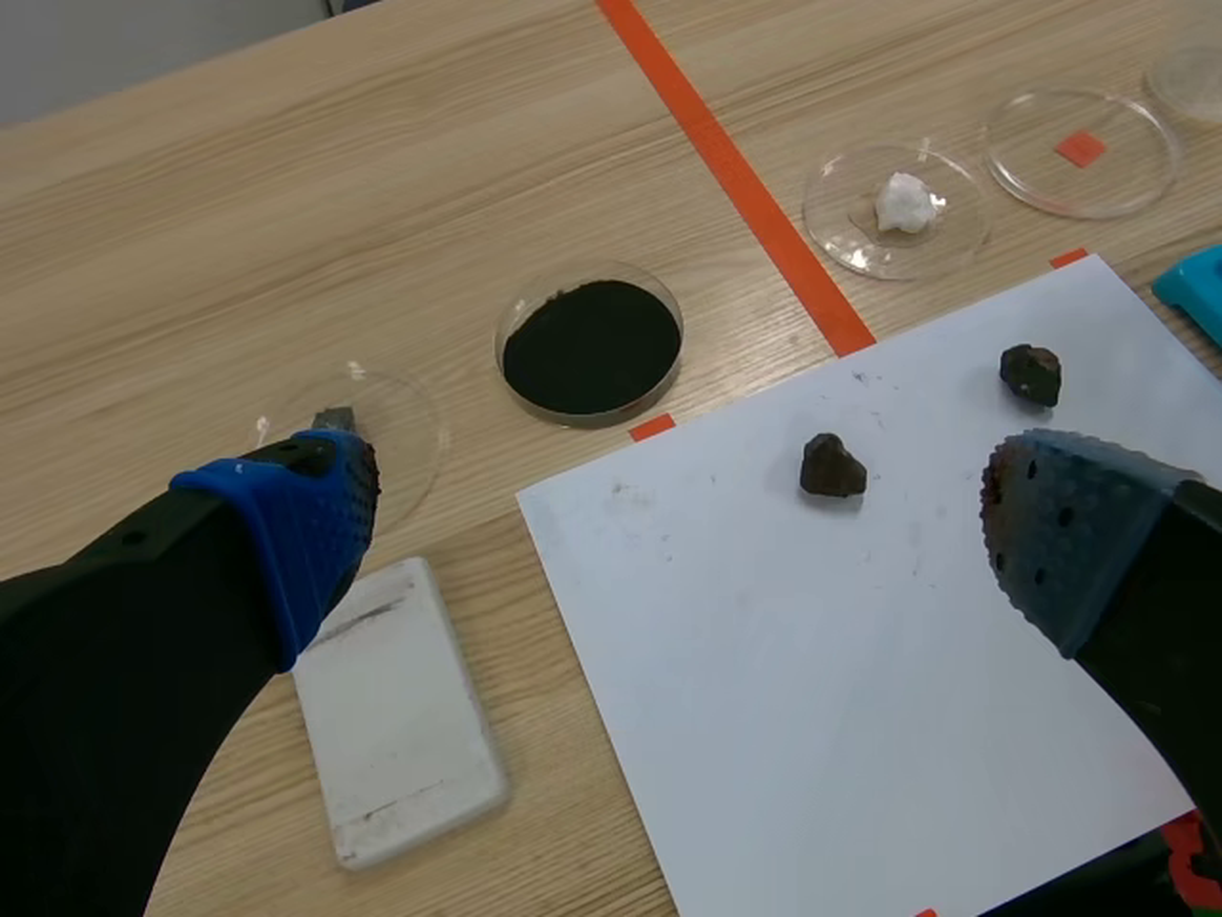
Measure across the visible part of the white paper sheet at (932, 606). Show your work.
True size ≈ 21.4 cm
Edge pixels: (833, 361), (1044, 881)
Size in pixels = √((1044 - 833)² + (881 - 361)²) = 561 px
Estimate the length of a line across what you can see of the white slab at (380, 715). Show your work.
True size ≈ 6.3 cm
Edge pixels: (309, 741), (471, 683)
Size in pixels = √((471 - 309)² + (741 - 683)²) = 172 px
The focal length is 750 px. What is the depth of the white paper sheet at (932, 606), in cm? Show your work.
Depth = focal length × true size / size in pixels = 750 × 21.4 / 561 = 28.6 cm
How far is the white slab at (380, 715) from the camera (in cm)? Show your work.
Depth = focal length × true size / size in pixels = 750 × 6.3 / 172 = 27.5 cm
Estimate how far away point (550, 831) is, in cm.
26.6
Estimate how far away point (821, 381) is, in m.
0.34
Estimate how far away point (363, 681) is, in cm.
28.4
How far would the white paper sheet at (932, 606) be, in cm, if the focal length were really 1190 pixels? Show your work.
Depth = focal length × true size / size in pixels = 1190 × 21.4 / 561 = 45.4 cm
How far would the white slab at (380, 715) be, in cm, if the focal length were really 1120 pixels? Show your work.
Depth = focal length × true size / size in pixels = 1120 × 6.3 / 172 = 41.0 cm
